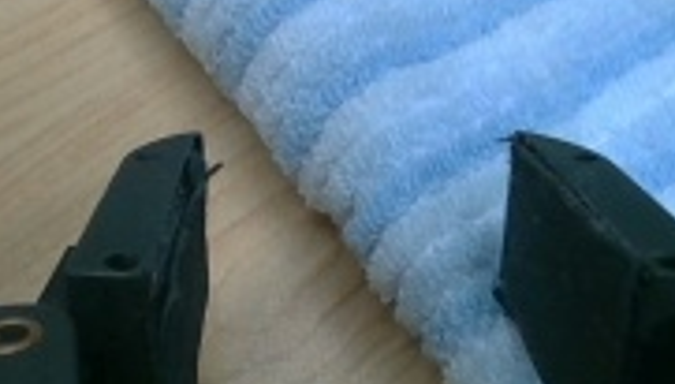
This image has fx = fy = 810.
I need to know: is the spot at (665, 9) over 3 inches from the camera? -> yes
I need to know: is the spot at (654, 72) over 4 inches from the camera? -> yes
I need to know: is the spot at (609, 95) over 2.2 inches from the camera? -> yes
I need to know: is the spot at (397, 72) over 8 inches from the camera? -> no
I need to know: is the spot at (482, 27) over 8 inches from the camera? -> no
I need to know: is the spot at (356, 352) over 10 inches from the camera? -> no
